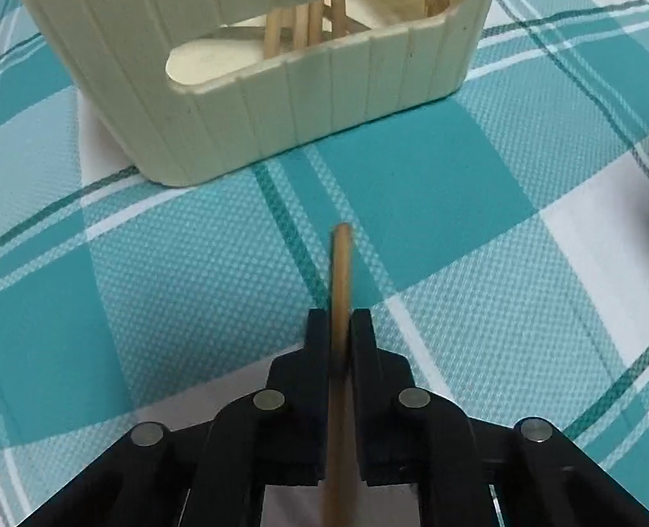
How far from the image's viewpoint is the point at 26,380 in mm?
123

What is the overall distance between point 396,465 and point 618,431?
10.7cm

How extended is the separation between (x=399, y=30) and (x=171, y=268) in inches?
4.53

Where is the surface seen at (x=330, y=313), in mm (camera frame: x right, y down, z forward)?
(2, 17, 129)

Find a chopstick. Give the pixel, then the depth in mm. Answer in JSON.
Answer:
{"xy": [341, 271], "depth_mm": 132}

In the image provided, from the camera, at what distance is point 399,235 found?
0.454 feet

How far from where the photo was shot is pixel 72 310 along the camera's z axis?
0.133m

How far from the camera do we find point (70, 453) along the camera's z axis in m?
0.114

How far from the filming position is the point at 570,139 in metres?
0.150

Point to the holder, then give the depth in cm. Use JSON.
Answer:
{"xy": [262, 9], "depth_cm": 8.5}

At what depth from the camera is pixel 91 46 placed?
75 mm

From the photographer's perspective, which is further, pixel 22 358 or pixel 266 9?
pixel 22 358

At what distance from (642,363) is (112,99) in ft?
0.692

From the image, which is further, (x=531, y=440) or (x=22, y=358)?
(x=22, y=358)

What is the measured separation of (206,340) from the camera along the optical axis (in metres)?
0.129

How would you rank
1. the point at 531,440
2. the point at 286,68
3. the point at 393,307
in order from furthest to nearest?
1. the point at 393,307
2. the point at 286,68
3. the point at 531,440

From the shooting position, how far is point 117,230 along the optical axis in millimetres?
143

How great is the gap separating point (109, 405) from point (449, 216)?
0.469 feet

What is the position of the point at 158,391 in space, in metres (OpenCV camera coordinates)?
(-0.057, 0.045, 0.123)
